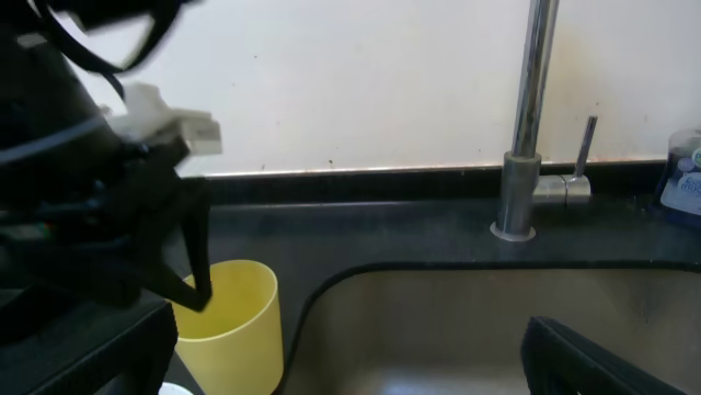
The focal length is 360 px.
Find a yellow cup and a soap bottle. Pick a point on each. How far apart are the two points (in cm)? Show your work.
Yellow cup: pixel (230, 335), depth ≈ 20.6 cm
Soap bottle: pixel (677, 199), depth ≈ 41.0 cm
Offset across the image ≈ 45.4 cm
Depth offset = 41.0 − 20.6 = 20.4 cm
Straight-line distance = √(offset across the image² + depth offset²) = √(45.4² + 20.4²) = 49.8 cm
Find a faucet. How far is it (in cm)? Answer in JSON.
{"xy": [529, 188], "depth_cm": 37.5}
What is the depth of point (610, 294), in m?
0.36
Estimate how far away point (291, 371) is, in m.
0.28
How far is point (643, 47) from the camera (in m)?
0.41
